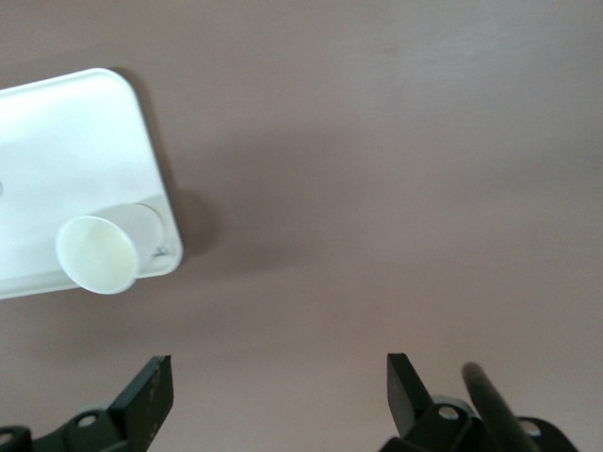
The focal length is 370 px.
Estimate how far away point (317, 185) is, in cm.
37.7
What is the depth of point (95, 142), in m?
0.38
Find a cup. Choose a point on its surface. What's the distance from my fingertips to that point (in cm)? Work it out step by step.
Where the fingertips would meet: pixel (279, 360), depth ≈ 16.4 cm
Cup: pixel (105, 247), depth ≈ 33.4 cm
Ahead = object depth - fingertip depth = 33.4 - 16.4 = 17.0 cm
Right of the fingertips ≈ -17.1 cm
Down from the fingertips ≈ -4.2 cm
Total distance = sqrt(ahead^2 + right^2 + down^2) = sqrt(17.0^2 + (-17.1)^2 + (-4.2)^2) = 24.5 cm
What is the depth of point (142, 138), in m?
0.37
